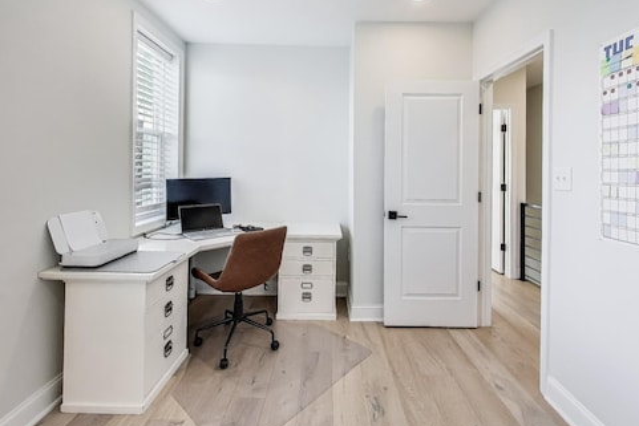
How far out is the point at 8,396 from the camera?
167cm

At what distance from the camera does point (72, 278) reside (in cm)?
179

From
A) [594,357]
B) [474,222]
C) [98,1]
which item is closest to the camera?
[594,357]

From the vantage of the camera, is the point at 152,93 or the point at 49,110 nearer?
the point at 49,110

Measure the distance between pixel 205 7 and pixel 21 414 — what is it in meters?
2.73

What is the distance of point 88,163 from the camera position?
6.84 ft

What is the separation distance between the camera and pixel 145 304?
1.82 meters

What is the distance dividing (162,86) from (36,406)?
95.7 inches

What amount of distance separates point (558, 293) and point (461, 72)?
1.85m

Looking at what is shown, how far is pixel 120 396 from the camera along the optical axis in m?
1.87

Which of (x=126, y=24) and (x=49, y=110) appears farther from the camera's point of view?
(x=126, y=24)

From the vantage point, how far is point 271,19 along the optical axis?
271cm

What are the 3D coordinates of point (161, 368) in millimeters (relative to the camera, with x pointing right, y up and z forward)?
(-902, -879, 2056)

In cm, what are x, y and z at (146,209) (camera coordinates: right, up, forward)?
(-145, 5, 290)

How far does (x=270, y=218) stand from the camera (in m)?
3.52

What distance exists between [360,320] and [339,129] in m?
1.83

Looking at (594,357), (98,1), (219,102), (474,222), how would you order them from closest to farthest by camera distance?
(594,357) < (98,1) < (474,222) < (219,102)

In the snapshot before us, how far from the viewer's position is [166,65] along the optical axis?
3.08 m

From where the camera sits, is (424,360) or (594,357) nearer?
(594,357)

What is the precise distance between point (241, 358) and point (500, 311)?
91.1 inches

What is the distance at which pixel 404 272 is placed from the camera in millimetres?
2777

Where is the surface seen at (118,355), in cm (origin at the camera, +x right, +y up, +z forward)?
(-103, -72, 185)

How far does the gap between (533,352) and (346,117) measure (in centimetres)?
252
